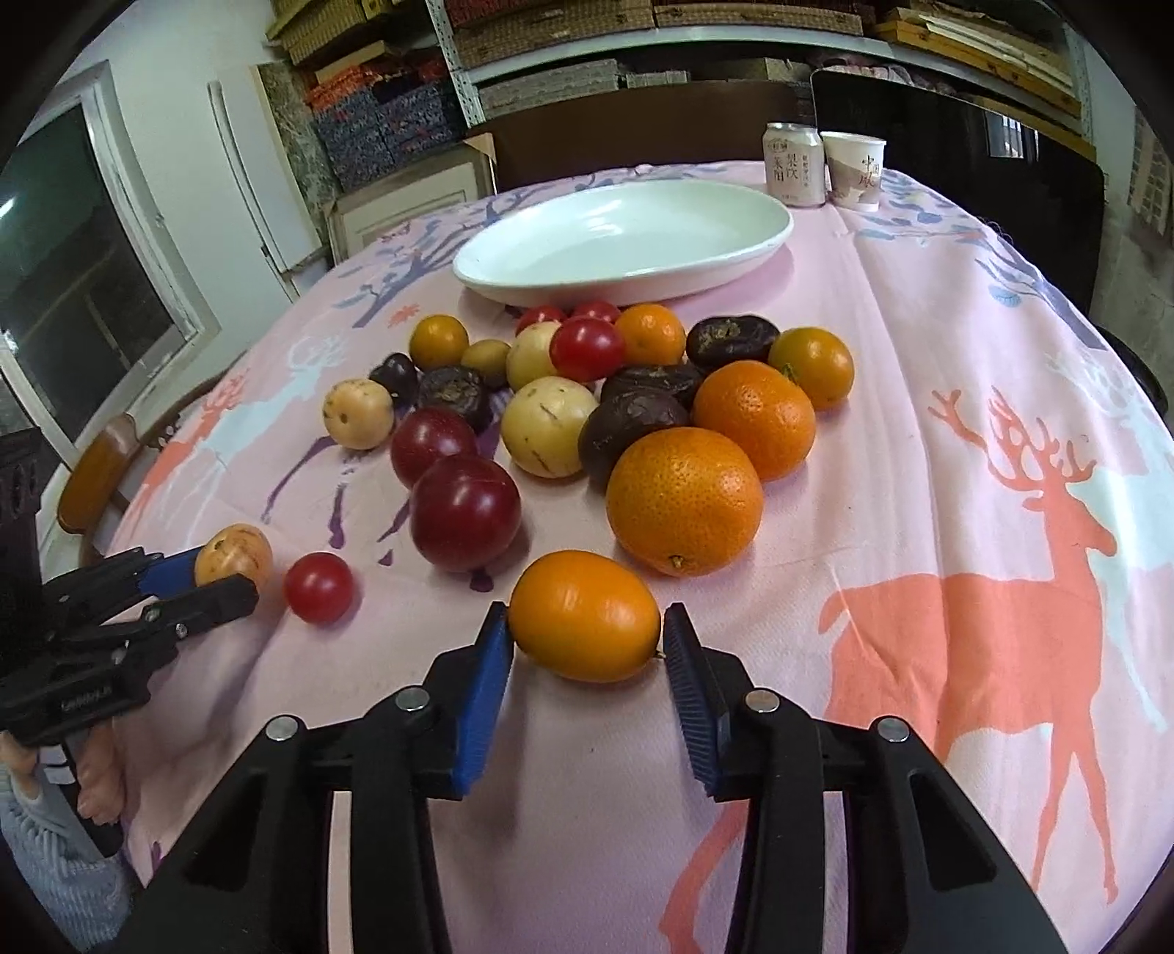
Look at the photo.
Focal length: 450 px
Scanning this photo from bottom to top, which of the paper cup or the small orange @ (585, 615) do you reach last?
The paper cup.
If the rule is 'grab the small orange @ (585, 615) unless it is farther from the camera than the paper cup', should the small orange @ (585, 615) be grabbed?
Yes.
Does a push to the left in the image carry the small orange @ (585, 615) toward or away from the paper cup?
Away from.
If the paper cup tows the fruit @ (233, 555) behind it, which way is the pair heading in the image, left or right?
Right.
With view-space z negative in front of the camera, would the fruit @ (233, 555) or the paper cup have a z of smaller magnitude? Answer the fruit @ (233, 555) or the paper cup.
The fruit.
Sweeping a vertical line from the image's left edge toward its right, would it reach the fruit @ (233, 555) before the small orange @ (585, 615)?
Yes.
